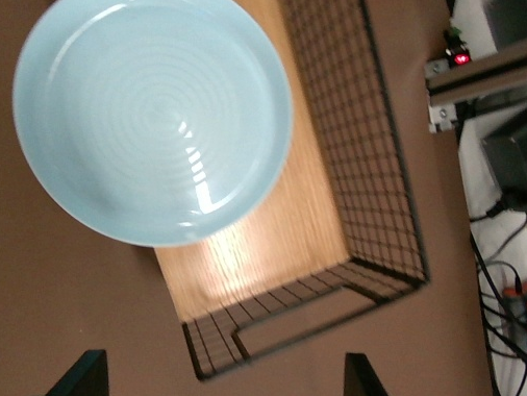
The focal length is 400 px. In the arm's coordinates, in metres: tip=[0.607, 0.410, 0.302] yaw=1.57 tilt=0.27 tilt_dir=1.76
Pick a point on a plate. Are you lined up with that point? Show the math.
Plate: pixel (153, 94)
Spot straight below the gripper: (188, 281)
Error right in the picture: about -0.022 m
Error up in the picture: about 0.138 m
Picture right, in the arm's axes = (cos(yaw), sin(yaw)) = (cos(1.57), sin(1.57)) = (0.001, 1.000)
Picture up, in the arm's axes = (-sin(yaw), cos(yaw)) = (-1.000, 0.001)
Move = error right * picture right + error up * picture up = -0.022 * (0.001, 1.000) + 0.138 * (-1.000, 0.001) = (-0.138, -0.022) m
Target = tip + move = (0.607, 0.410) + (-0.138, -0.022) = (0.469, 0.388) m
Distance to move = sqrt((-0.138)^2 + (-0.022)^2) = 0.140 m
Lined up (within 0.02 m)? 0.140 >= 0.02, so no
